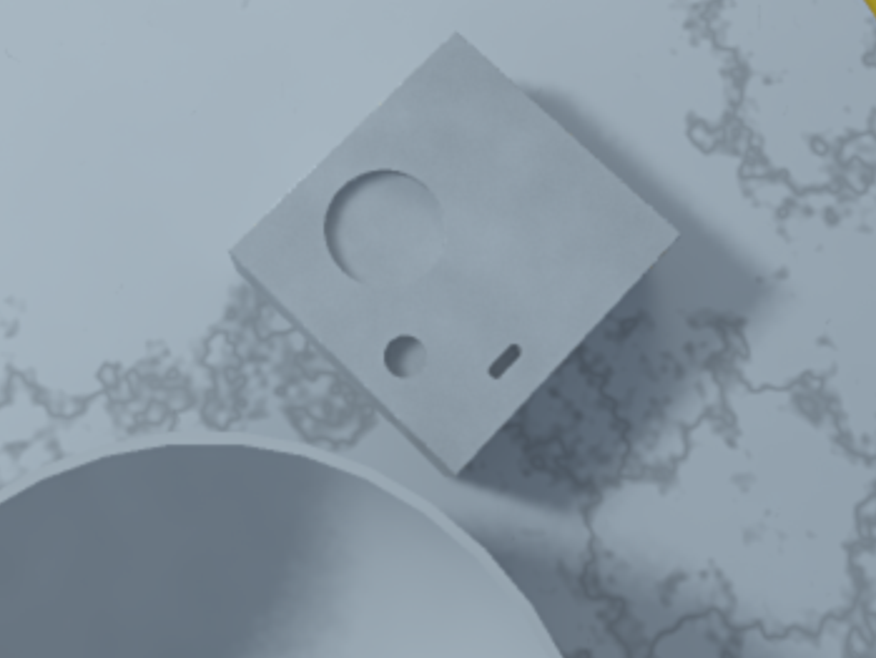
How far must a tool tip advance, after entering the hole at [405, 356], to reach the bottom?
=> about 0.2 inches
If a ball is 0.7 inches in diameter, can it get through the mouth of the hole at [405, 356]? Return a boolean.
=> false
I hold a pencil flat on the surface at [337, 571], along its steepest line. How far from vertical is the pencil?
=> about 47 deg
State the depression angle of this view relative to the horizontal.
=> about 80 deg
